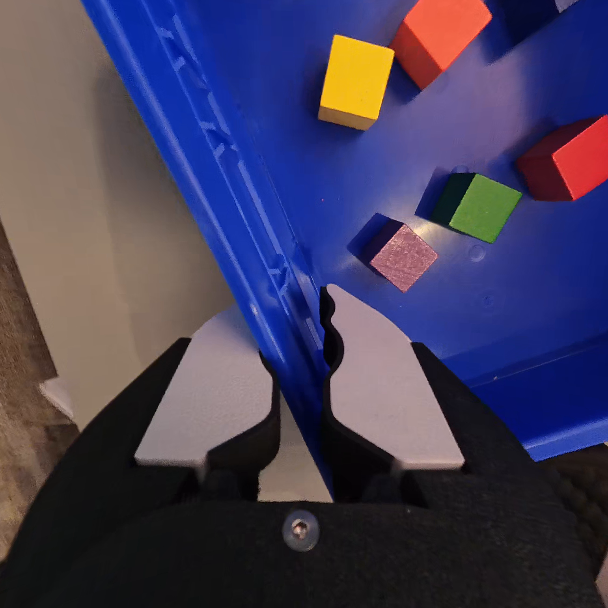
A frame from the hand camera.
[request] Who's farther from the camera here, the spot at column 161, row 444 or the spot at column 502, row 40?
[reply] The spot at column 502, row 40
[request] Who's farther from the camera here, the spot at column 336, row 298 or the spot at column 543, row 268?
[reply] The spot at column 543, row 268
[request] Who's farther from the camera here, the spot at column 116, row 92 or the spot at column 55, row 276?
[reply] The spot at column 55, row 276
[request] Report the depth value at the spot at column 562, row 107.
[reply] 6.0 in
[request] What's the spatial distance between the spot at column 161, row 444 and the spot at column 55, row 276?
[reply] 6.7 in
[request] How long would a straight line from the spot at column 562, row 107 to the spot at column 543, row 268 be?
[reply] 3.1 in
